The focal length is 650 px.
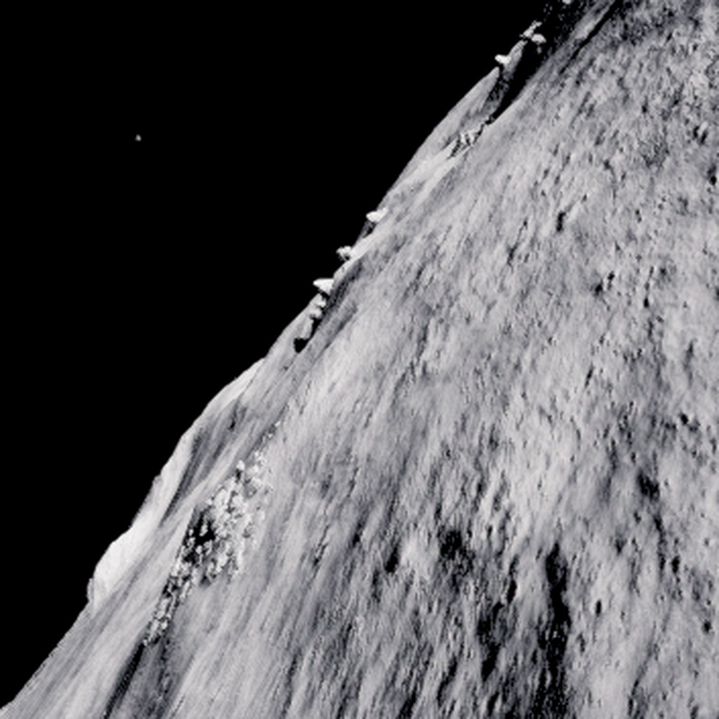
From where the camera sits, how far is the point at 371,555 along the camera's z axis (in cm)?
2521

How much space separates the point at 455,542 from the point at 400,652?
11.3 ft

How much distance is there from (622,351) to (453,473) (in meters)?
7.05

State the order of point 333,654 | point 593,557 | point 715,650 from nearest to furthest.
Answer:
1. point 715,650
2. point 593,557
3. point 333,654

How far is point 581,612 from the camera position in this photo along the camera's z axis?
14848 millimetres

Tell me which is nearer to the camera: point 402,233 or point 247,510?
point 247,510

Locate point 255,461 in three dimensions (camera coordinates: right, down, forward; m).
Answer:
(-7.35, 6.77, 45.18)

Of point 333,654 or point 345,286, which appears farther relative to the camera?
point 345,286

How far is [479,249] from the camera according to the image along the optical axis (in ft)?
120

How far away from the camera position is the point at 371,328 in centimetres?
4424

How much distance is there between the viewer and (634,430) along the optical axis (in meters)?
17.3

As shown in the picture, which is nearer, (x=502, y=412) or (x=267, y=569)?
(x=502, y=412)

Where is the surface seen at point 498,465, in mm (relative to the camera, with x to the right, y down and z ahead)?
(4049, 3099, 21714)

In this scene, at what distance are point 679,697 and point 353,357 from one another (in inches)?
1270

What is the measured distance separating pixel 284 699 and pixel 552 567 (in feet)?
40.5

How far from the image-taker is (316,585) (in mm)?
27718

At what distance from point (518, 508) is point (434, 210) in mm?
45133

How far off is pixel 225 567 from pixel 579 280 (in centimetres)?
2622

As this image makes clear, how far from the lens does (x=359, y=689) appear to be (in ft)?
66.7

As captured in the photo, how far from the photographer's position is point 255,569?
35439mm

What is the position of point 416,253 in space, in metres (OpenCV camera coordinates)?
(4.04, -8.26, 50.26)

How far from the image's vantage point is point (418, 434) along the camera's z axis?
2837 cm

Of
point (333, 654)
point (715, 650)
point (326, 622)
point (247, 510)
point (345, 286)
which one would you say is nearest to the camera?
point (715, 650)
